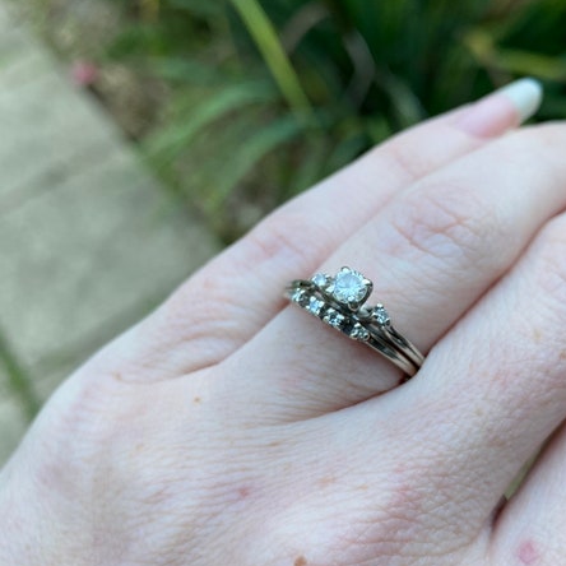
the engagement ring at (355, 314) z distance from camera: 0.150m.
